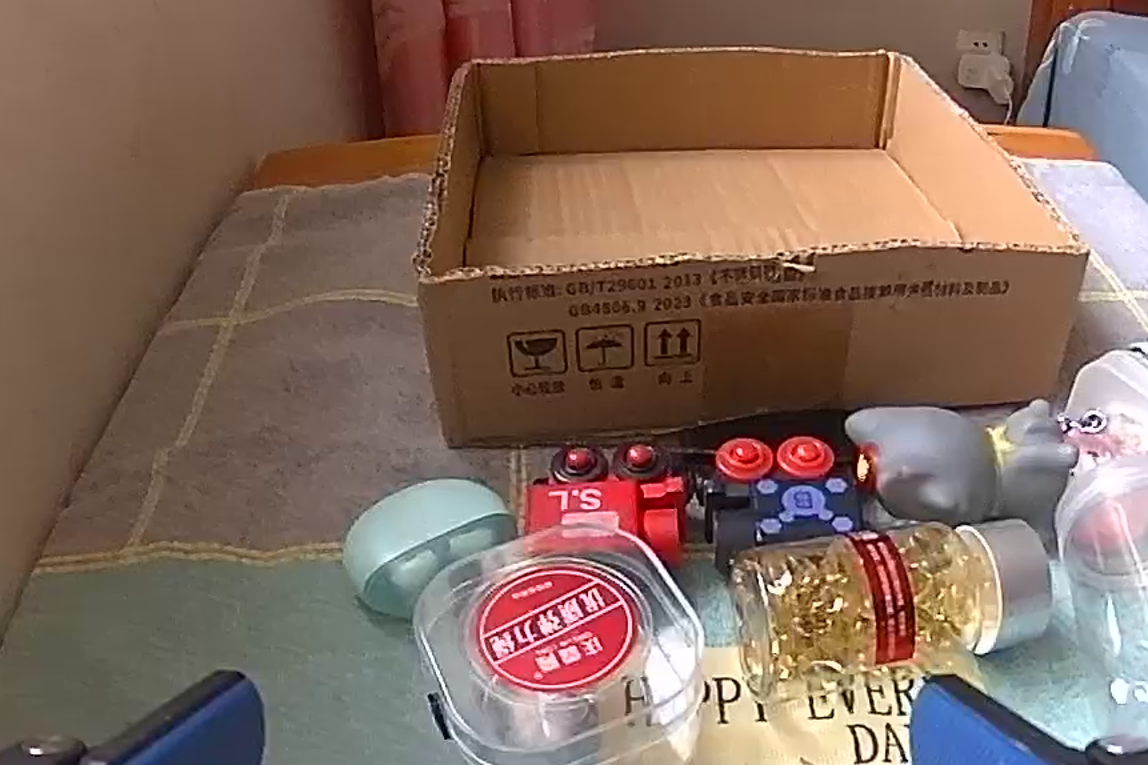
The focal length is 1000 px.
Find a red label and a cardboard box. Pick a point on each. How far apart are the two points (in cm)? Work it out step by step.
Red label: pixel (551, 625), depth ≈ 27.0 cm
Cardboard box: pixel (834, 283), depth ≈ 34.4 cm
Difference across the image ≈ 14.5 cm
Depth difference = 34.4 - 27.0 = 7.4 cm
Straight-line distance = sqrt(difference across the image^2 + depth difference^2) = sqrt(14.5^2 + 7.4^2) = 16.3 cm
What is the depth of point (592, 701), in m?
0.254
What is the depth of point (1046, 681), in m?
0.289
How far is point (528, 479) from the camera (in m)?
0.372
